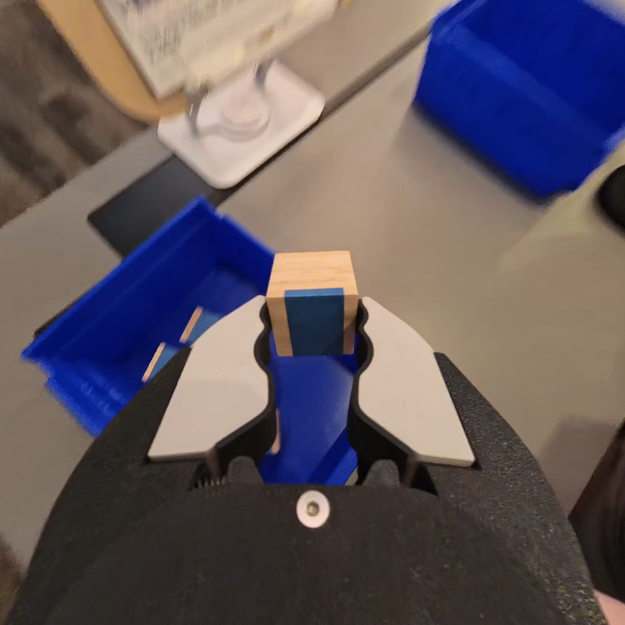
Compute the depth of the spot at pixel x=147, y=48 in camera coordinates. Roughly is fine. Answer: I'd estimate 24 centimetres.
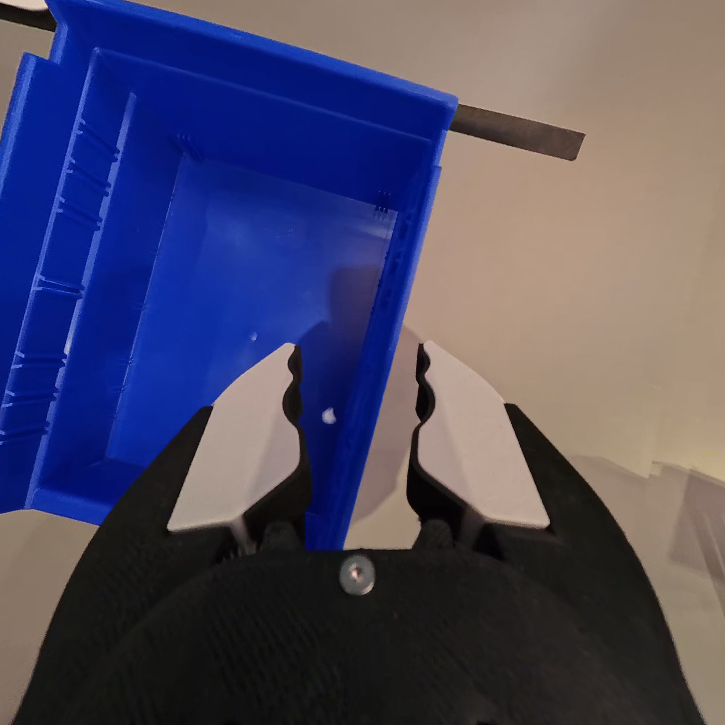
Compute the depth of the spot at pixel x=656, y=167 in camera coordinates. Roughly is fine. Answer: I'd estimate 26 centimetres.
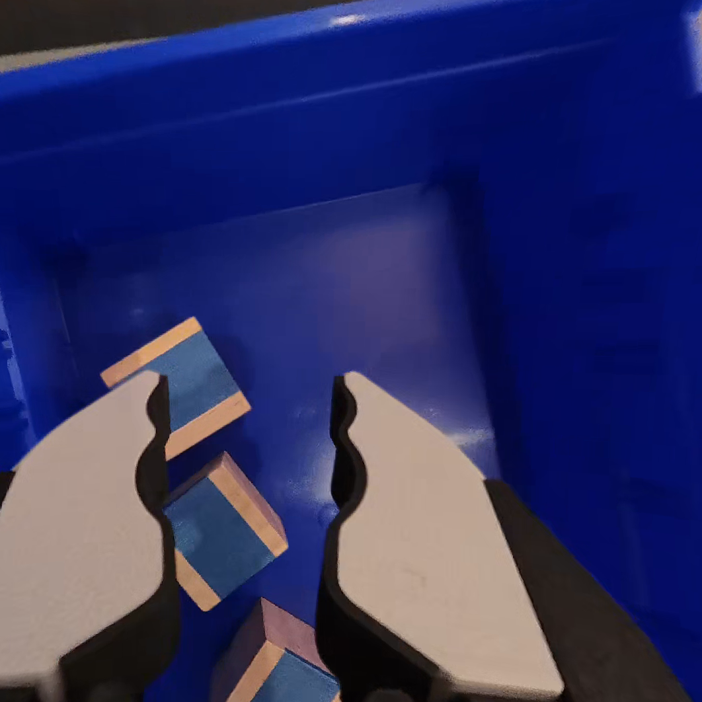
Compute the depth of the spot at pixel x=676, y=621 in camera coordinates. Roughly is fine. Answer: I'd estimate 19 centimetres.
